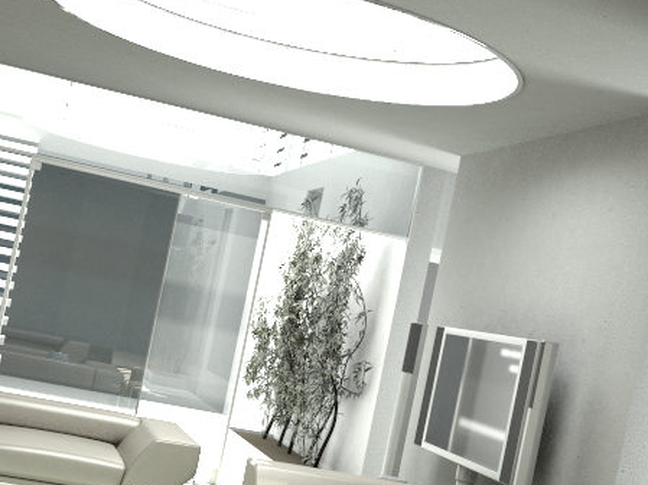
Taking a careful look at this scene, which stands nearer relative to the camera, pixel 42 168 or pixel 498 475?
pixel 498 475

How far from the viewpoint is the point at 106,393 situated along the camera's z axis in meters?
9.31

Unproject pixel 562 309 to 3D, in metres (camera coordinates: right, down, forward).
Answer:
(1.30, 0.37, 6.98)

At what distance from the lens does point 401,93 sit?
756 centimetres

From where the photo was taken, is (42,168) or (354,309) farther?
(354,309)

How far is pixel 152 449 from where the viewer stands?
6680 millimetres

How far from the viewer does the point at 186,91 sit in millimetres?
8798

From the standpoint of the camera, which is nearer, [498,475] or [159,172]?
[498,475]

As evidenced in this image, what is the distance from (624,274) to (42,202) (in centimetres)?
454

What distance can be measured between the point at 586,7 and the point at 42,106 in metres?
5.32

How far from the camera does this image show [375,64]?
7.67m

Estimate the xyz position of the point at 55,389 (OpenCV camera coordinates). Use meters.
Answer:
(-1.94, 1.06, 9.22)

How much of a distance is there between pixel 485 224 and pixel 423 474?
5.64ft

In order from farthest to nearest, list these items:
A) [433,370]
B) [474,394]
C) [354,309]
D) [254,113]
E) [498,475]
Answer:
[354,309] > [254,113] > [433,370] > [474,394] > [498,475]

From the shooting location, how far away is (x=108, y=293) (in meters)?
9.32

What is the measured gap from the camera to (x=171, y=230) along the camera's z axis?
9441 millimetres

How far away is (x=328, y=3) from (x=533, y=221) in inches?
74.0

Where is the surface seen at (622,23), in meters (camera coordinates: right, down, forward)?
(1.16, -0.84, 5.00)

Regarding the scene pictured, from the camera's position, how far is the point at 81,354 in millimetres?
9269

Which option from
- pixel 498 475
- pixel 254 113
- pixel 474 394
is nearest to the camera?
pixel 498 475

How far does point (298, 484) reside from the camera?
6.43 m

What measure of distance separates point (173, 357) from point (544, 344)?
12.7 feet

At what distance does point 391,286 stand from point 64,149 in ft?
8.94
